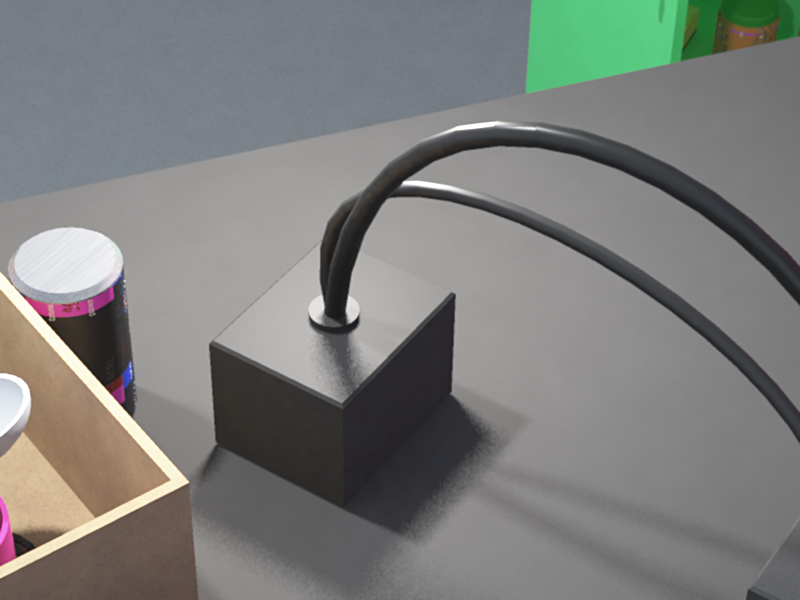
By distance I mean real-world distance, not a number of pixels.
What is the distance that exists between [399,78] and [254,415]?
1.93 meters

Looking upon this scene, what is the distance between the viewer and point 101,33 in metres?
3.17

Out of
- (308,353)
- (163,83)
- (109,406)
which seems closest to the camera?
(109,406)

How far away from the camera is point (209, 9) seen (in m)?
3.22

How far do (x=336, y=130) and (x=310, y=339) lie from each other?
1.82 m

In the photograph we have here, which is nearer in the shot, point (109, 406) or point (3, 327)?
point (109, 406)

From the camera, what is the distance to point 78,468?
1183 mm

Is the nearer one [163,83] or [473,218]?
[473,218]

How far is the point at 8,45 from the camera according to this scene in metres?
3.14

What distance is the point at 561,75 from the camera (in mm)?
2621

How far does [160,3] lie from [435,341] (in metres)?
2.10

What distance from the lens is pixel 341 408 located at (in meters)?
1.15

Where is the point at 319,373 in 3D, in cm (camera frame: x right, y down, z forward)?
(-4.6, 4.2, 116.9)

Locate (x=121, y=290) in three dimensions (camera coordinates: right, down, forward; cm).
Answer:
(-16.2, -0.6, 119.0)

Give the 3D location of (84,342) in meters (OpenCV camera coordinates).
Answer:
(-0.183, 0.025, 1.186)

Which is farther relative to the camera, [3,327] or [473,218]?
[473,218]

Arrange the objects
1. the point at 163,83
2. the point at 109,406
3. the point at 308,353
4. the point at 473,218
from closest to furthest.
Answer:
the point at 109,406, the point at 308,353, the point at 473,218, the point at 163,83

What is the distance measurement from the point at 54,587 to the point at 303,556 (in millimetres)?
185

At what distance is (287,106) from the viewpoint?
303.3cm

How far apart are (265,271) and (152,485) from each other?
0.30 m

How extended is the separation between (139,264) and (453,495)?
0.29 m

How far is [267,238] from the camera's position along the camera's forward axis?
1.39 m

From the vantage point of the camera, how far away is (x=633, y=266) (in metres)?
1.09
